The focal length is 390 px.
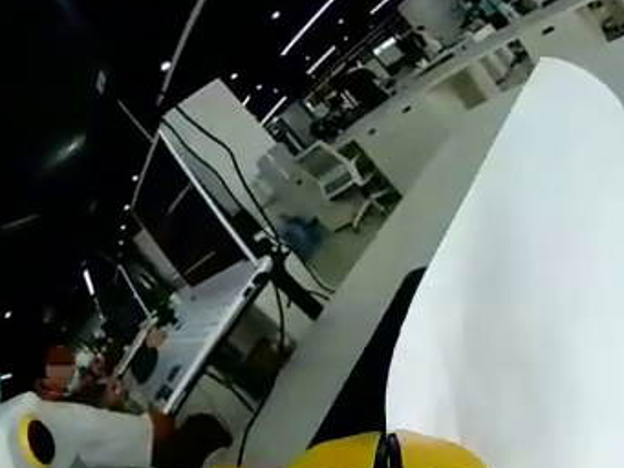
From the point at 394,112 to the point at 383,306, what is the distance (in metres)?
2.50

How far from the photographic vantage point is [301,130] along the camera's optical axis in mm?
5293

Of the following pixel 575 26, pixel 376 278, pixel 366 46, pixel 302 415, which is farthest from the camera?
pixel 366 46

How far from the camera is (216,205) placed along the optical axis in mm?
525

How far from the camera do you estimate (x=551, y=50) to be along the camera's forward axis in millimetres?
1737

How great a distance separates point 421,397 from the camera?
4.81 inches

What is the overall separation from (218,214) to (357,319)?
23.9 centimetres

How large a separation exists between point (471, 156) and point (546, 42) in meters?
1.73

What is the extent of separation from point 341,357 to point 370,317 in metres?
0.07

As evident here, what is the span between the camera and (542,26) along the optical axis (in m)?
1.69

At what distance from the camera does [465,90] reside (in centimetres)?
285.9

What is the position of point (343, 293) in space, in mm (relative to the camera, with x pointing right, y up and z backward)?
(51, -98, -629)

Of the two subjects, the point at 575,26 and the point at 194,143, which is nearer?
the point at 575,26

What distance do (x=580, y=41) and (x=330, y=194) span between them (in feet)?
7.81

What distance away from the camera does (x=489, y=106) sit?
91.2 centimetres

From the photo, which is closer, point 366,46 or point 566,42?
point 566,42

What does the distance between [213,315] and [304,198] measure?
10.890 feet

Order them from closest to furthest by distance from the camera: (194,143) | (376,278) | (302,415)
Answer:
1. (302,415)
2. (376,278)
3. (194,143)

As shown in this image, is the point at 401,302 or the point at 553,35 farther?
the point at 553,35

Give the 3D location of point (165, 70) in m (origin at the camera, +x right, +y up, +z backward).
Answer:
(-1.613, 1.743, -3.664)

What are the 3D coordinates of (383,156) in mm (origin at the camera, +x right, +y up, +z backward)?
(537, 606, -2908)

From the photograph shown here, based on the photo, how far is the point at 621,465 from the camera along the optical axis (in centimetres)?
11.2

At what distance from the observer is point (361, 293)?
57.4cm
